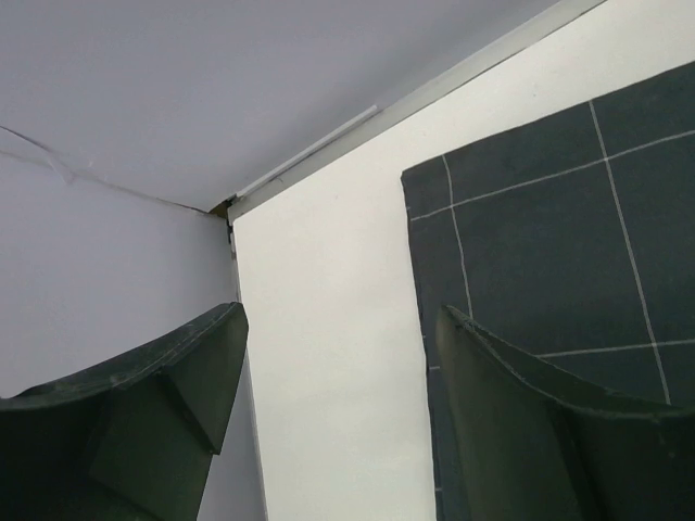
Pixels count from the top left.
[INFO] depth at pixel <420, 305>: 28 cm.
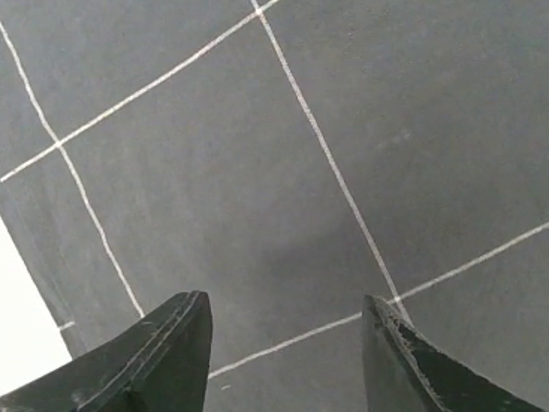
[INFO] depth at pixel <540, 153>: 17 cm.
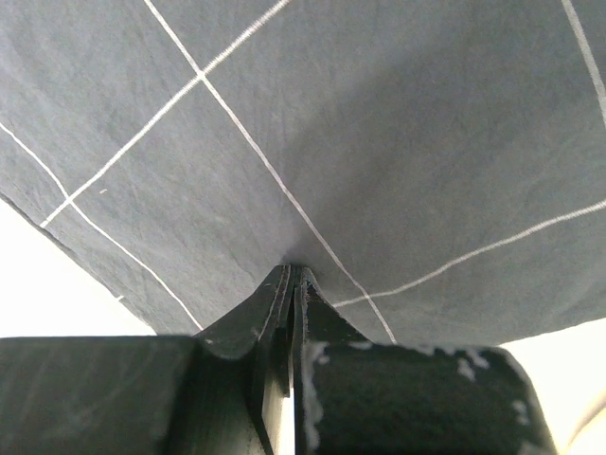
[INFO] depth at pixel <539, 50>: 9 cm.
